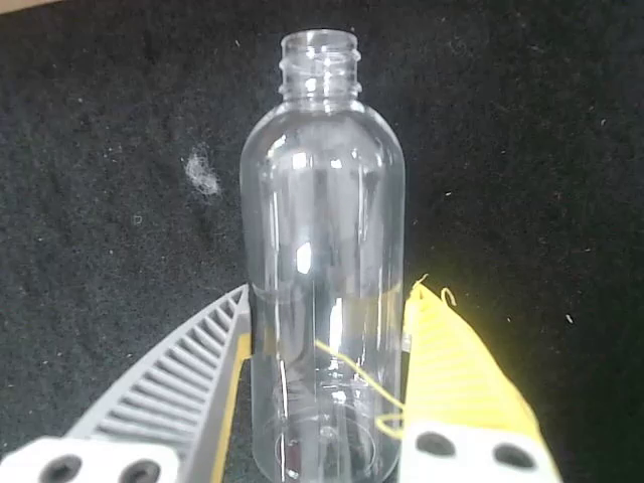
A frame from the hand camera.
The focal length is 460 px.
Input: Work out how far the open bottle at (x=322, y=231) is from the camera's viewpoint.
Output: ~10.9 centimetres.
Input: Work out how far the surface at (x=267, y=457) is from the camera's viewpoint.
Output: ~12.3 centimetres.
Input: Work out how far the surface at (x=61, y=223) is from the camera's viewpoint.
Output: ~15.2 centimetres.
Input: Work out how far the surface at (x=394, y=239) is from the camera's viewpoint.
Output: ~11.9 centimetres.
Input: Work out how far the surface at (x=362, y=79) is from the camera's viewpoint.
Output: ~14.2 centimetres.
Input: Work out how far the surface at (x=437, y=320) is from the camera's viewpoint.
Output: ~10.9 centimetres.
